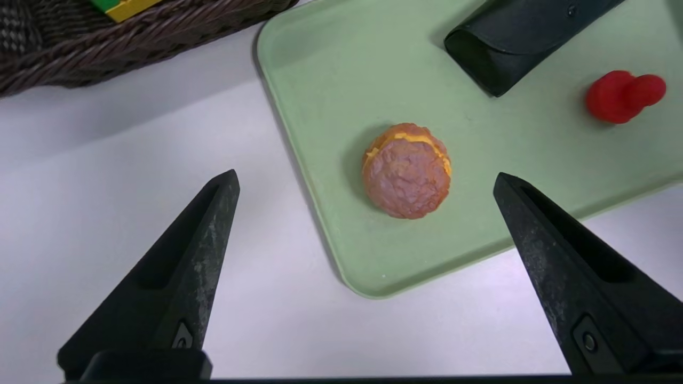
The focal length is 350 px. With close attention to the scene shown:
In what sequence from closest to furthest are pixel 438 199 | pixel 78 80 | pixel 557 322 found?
pixel 557 322 < pixel 438 199 < pixel 78 80

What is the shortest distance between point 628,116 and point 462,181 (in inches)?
5.95

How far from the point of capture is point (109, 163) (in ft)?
1.018

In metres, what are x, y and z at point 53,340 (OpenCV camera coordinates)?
(-0.257, 0.130, 0.304)

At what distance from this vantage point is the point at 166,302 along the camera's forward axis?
0.230ft

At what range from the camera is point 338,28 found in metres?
0.317

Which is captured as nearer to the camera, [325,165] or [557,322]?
[557,322]

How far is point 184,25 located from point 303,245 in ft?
0.630

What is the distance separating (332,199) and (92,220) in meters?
0.218

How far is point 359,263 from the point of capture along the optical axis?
1.017 feet

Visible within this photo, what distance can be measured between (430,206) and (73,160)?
319 mm

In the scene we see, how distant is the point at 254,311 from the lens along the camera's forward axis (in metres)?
0.308

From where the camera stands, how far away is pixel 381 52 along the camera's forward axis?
12.46 inches

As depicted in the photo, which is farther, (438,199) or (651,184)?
(651,184)

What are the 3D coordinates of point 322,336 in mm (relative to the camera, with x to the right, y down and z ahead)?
(-16, 128, 309)

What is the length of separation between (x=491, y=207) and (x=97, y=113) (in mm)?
370

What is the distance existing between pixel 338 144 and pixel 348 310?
0.492 feet

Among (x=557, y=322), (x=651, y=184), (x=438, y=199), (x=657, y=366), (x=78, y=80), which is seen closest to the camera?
(x=657, y=366)

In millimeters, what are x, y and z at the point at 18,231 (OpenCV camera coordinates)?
(-290, 34, 307)

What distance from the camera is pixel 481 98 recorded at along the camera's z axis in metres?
0.316

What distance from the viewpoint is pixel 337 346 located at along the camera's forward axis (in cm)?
30.8

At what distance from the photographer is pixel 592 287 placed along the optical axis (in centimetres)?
7.4

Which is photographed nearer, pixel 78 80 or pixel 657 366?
pixel 657 366
